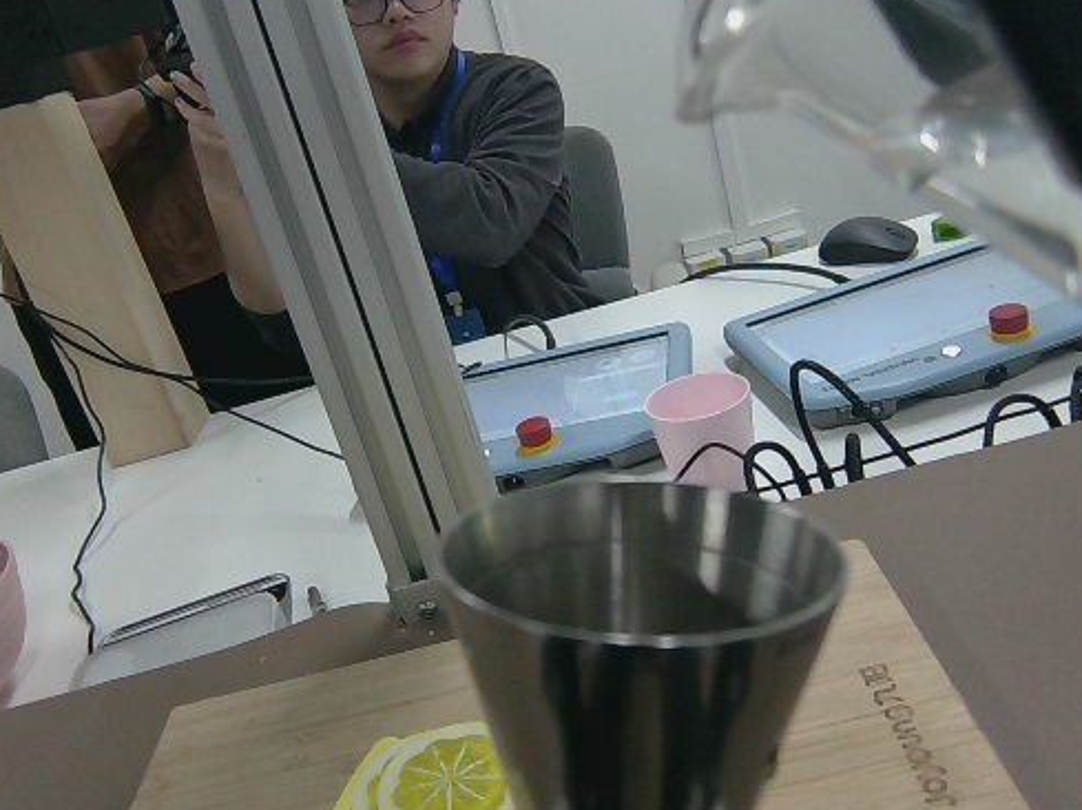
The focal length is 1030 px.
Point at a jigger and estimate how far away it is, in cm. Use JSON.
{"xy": [638, 645], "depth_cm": 9.2}
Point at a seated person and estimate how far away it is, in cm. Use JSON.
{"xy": [483, 162], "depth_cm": 118.9}
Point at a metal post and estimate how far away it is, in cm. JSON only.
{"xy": [304, 226], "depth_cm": 44.4}
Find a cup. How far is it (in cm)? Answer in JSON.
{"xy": [879, 25], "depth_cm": 12.3}
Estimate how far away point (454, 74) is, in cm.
123.6
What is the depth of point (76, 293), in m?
1.08
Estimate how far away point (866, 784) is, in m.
0.34
